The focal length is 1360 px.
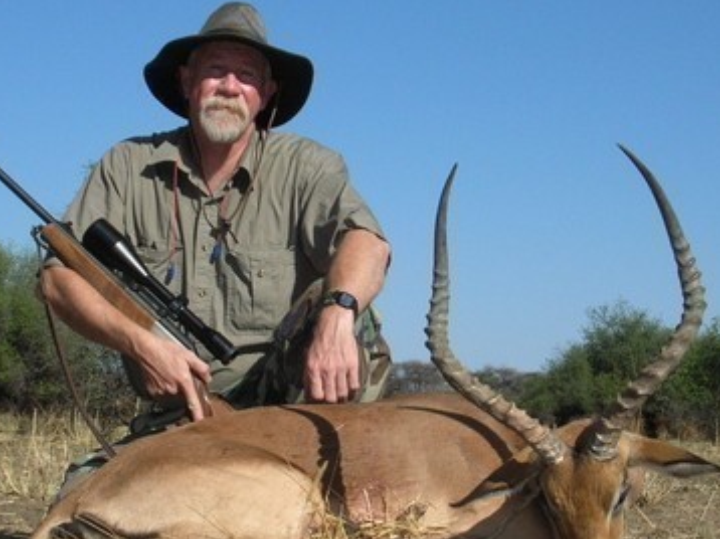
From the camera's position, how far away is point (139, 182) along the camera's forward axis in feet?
22.0

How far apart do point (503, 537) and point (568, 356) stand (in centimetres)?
2704

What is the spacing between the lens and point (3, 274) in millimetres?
29946

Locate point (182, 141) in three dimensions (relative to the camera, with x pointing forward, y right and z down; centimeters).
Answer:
(694, -91, -65)

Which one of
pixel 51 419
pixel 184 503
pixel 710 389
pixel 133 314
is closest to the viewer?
pixel 184 503

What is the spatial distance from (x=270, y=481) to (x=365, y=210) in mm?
1811

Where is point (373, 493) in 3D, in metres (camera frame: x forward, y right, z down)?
(5.11, 0.05, 0.84)

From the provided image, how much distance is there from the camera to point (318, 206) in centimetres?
657

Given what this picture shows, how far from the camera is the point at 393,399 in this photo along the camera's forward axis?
5.80 meters

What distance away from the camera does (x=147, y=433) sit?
248 inches

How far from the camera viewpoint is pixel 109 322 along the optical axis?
5.92m

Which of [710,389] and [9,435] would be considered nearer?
[9,435]

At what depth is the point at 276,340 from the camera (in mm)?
6312

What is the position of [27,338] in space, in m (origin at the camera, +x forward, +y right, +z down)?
(27.29, -6.73, 1.40)

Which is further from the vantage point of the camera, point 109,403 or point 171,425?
point 109,403

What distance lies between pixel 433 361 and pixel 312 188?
6.43 feet

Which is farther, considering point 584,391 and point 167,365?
point 584,391

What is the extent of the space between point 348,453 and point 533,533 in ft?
2.54

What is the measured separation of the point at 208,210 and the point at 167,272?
0.38m

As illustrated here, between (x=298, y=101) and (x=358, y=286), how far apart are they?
1608mm

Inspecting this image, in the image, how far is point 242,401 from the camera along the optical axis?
21.2 feet

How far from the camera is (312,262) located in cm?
664

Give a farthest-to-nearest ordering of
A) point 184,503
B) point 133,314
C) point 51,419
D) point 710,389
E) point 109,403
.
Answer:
point 710,389
point 109,403
point 51,419
point 133,314
point 184,503
